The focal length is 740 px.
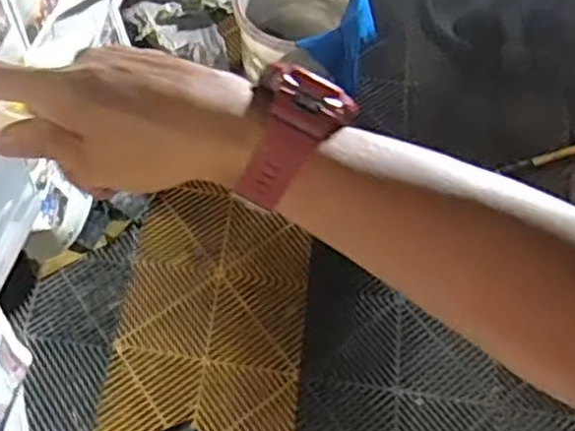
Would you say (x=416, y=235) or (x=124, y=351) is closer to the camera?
(x=416, y=235)

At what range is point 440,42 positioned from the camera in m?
2.10

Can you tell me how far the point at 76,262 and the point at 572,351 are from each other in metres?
1.44

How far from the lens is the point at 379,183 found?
0.38 m

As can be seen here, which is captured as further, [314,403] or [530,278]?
[314,403]

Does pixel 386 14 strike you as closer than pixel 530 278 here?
No

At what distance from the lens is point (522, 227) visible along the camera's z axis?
35.2 cm

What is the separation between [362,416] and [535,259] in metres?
1.27

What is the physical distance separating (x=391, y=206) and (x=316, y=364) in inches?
49.81

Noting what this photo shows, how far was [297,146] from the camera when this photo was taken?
361 millimetres

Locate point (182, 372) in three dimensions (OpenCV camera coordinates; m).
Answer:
(-0.224, 0.325, 1.559)

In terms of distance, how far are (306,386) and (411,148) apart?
49.93 inches

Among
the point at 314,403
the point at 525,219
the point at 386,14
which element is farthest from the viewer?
the point at 386,14

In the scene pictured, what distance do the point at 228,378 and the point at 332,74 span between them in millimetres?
714

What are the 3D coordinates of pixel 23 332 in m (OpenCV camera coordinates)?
(-0.576, 0.253, 1.573)

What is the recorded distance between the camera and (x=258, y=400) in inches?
61.55

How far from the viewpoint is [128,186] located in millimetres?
383

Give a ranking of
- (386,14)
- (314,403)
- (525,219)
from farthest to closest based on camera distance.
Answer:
(386,14) > (314,403) > (525,219)

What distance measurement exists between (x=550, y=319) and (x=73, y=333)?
54.14 inches

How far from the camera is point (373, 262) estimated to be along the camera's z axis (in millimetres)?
393

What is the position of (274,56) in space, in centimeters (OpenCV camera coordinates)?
(-3.3, -36.5, 166.4)

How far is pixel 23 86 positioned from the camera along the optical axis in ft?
1.23

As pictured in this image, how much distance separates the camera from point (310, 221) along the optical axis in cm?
39.3
